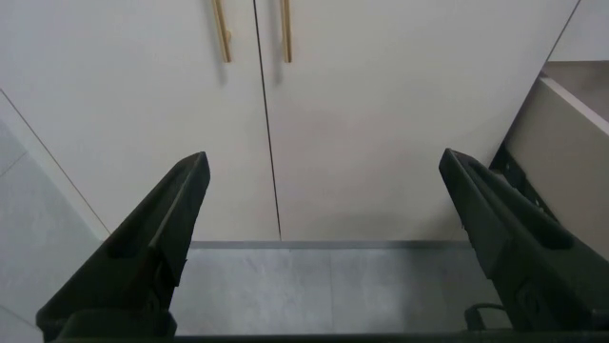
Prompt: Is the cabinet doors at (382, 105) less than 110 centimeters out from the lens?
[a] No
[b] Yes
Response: b

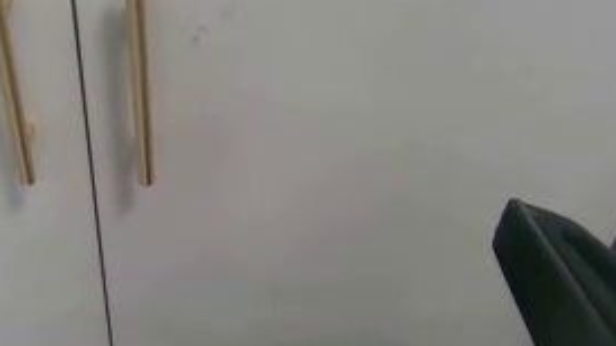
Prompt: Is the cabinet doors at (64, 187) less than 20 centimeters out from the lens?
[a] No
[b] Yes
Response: a

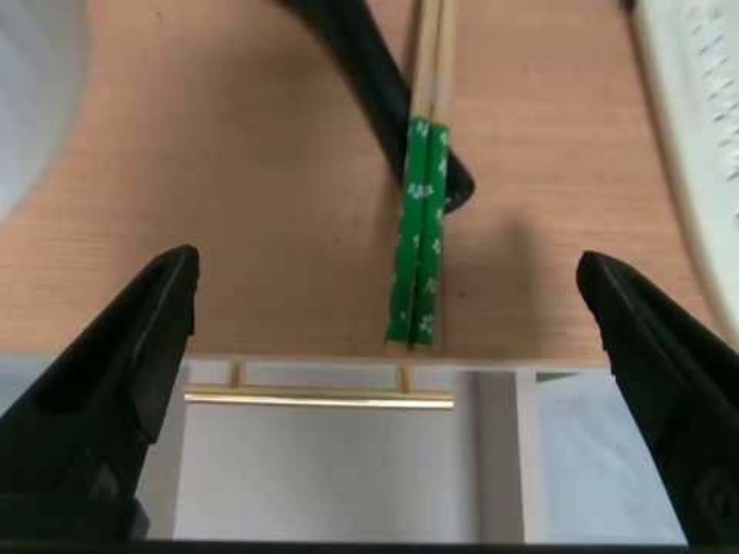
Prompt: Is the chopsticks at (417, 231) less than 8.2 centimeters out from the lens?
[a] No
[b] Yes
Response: a

